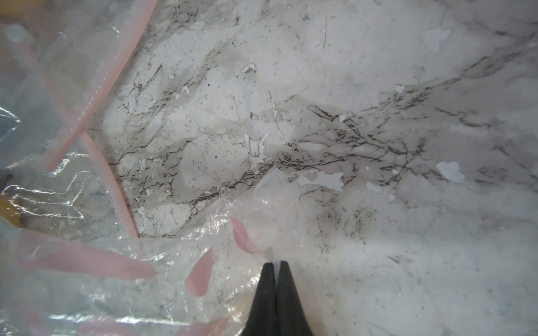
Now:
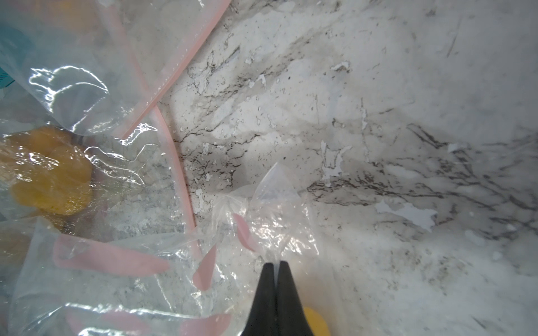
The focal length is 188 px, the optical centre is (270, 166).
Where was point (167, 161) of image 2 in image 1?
[104, 185]
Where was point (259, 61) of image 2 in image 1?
[181, 75]
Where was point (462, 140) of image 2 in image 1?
[347, 110]
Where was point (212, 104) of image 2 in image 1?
[143, 121]
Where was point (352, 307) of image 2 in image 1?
[296, 281]
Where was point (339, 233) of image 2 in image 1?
[273, 214]
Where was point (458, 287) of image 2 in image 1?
[372, 234]
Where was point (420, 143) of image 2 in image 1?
[319, 119]
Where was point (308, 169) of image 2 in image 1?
[238, 162]
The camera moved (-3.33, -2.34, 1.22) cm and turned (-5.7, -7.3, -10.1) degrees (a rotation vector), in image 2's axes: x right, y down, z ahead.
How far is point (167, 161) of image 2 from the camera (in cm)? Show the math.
Same point in image 1: (104, 185)
Lens distortion: small
Without the rotation = (104, 185) rotated by (5.7, 7.3, 10.1) degrees = (143, 141)
Parallax in x = 143 - 167 = -24 px
Pixels from centre = 143 - 270 = -127 px
Depth = (focal length · move right - pixels from centre · move ahead) / parallax = (188 · (-3.33) - (-127) · 1.22) / (-24) = (-626.04 - (-154.94)) / (-24) = -471.1 / (-24) = 19.6 cm
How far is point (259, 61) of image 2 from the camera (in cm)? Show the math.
Same point in image 1: (181, 75)
Lens distortion: small, but non-square pixels can throw off triangulation
Depth ≈ 15.5 cm
